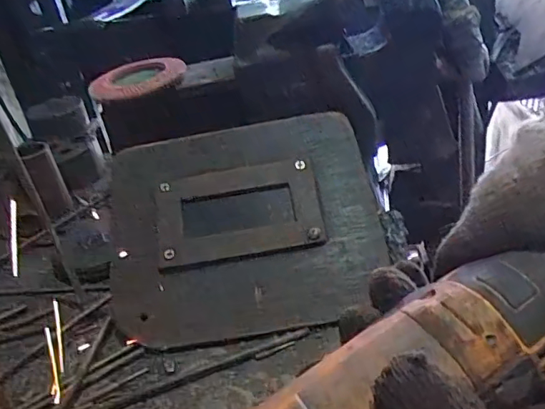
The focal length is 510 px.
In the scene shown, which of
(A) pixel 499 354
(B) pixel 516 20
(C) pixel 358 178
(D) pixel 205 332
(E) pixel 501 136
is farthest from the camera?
(E) pixel 501 136

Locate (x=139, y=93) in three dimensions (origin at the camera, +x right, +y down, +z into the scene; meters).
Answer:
(-0.122, -0.102, 0.473)

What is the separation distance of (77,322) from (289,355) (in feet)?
0.589

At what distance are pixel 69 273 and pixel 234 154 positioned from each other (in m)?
0.191

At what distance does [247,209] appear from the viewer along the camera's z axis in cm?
42.4

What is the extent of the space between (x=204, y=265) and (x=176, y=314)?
43mm

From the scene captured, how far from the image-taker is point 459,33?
0.477m

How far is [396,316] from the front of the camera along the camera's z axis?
223mm

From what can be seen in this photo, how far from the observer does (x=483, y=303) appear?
0.209 metres

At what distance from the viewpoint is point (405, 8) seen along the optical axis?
441 millimetres

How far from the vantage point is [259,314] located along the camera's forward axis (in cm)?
38.7

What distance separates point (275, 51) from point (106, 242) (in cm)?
23.8

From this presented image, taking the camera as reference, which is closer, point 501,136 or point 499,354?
point 499,354

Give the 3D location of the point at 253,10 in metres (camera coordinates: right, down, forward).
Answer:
(-0.017, -0.176, 0.465)

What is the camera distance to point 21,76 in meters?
1.185

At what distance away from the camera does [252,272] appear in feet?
1.315

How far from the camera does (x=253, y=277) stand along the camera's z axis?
1.309 ft

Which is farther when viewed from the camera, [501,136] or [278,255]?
[501,136]

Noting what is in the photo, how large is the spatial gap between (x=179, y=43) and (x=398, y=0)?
82.9 cm

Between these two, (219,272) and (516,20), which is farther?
(516,20)

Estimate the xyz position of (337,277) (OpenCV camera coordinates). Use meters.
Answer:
(0.050, 0.056, 0.395)

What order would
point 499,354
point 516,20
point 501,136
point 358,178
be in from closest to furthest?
1. point 499,354
2. point 358,178
3. point 516,20
4. point 501,136

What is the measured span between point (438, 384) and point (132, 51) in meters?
1.157
